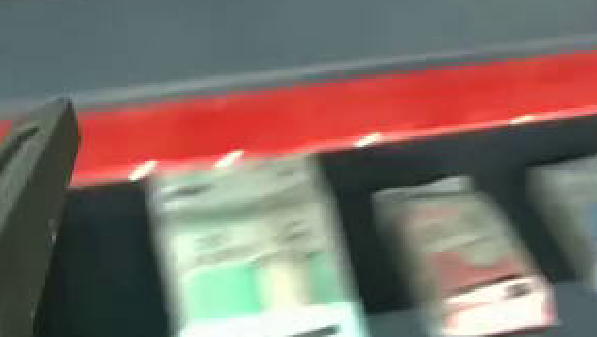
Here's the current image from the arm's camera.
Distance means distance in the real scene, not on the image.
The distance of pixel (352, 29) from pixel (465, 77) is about 8 cm.
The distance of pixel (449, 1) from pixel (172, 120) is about 20 cm.
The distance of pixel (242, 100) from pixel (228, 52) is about 4 cm.
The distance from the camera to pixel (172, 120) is 39 cm.
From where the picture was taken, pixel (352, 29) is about 43 cm away.
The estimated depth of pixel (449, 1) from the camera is 44 cm.
